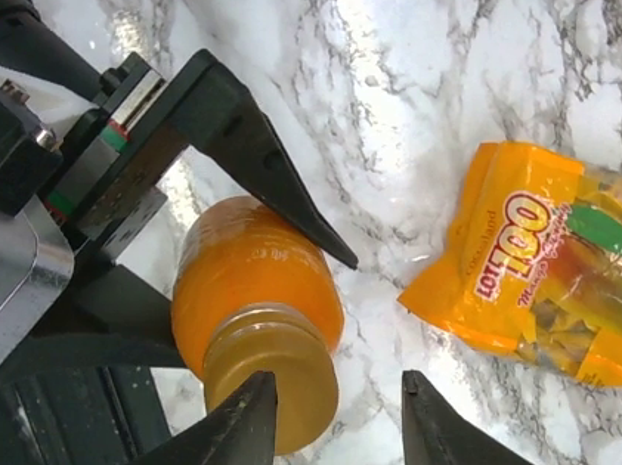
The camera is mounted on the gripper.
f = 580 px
Query: What's the distance to the yellow snack packet located at x=569, y=259 from the camera position, in cm?
Result: 35.1
Query: What's the distance to the bottle located at x=257, y=306 from the camera position, in cm?
Result: 18.6
Query: Should the TCP slide left or right to align with the yellow snack packet located at x=569, y=259?
Result: right
Query: distance left right from fingers to the bottle located at x=257, y=306, in cm?
Result: left by 2.7
